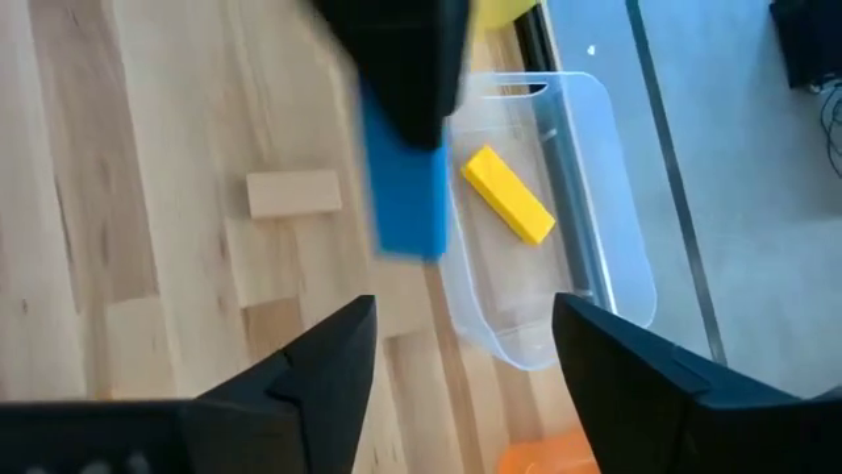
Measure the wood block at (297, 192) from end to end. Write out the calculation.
Real span ≈ 6.2 cm
Edges: (248, 196), (340, 190)
Span in pixels = √((340 - 248)² + (196 - 190)²) = 92 px
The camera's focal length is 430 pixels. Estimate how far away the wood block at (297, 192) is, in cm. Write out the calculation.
Depth = focal length · real span / span in pixels = 430 · 6.2 / 92 = 29.0 cm
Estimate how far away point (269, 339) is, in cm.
28.8
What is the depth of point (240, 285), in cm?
28.6
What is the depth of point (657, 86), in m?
1.763
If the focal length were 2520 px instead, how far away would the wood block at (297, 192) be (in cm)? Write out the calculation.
Depth = focal length · real span / span in pixels = 2520 · 6.2 / 92 = 169.8 cm
